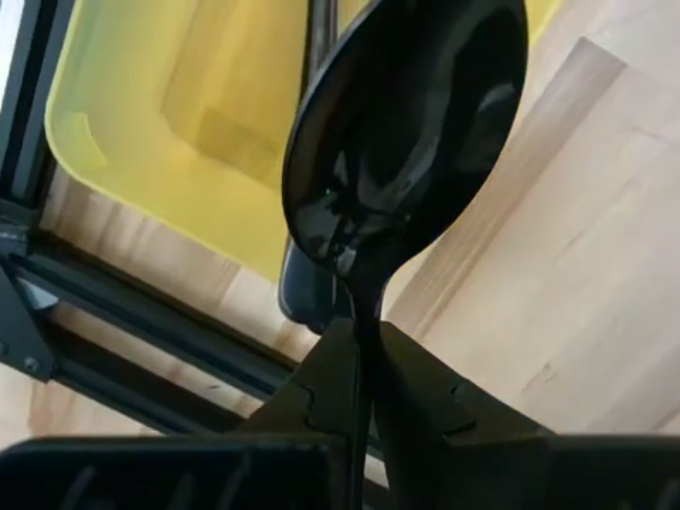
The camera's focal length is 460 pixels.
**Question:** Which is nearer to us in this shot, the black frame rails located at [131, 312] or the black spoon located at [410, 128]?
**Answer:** The black spoon sits closer.

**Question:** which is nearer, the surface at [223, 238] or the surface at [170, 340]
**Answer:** The surface at [223, 238].

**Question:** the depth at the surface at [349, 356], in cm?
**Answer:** Roughly 8cm.

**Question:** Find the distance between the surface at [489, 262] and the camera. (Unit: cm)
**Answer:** Looks like 23cm.

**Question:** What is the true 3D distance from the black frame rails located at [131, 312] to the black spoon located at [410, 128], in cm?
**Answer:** That's roughly 20cm.

